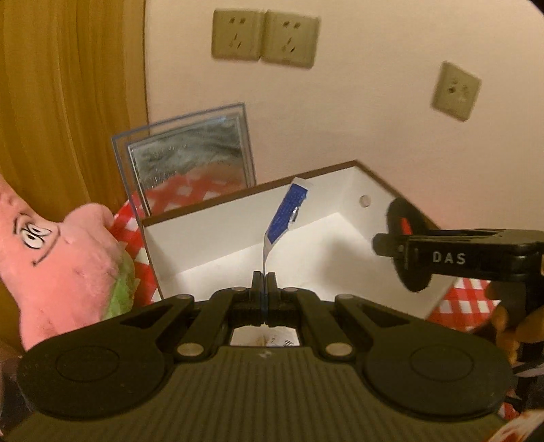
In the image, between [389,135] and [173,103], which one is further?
[173,103]

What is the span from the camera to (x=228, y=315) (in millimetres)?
89

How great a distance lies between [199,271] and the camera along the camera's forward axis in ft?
1.11

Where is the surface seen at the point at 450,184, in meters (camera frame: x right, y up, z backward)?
(0.372, 0.061, -0.406)

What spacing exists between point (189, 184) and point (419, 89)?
0.40m

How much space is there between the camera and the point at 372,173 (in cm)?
37.4

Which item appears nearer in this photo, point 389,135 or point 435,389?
point 435,389

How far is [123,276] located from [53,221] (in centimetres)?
15.2

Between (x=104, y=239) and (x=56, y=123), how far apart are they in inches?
6.75

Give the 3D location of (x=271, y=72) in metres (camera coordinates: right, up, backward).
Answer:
(0.011, 0.230, -0.364)

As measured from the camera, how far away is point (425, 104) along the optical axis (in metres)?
0.33

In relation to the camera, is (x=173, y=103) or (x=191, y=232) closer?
(x=191, y=232)

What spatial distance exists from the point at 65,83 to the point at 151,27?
0.21m

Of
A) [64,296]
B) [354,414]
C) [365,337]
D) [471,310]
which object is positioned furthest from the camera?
[471,310]

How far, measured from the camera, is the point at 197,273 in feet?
1.11

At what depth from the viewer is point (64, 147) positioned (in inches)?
10.06

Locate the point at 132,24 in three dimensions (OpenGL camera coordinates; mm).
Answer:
(-221, 320, -293)

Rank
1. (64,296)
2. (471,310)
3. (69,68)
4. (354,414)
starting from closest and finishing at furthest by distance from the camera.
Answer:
(354,414), (64,296), (69,68), (471,310)

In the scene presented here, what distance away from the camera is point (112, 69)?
298 mm

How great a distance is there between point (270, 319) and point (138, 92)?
45.8 centimetres

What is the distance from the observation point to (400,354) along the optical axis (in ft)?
0.17

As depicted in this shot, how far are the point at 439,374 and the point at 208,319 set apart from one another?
70 millimetres

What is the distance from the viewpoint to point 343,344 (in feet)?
0.20
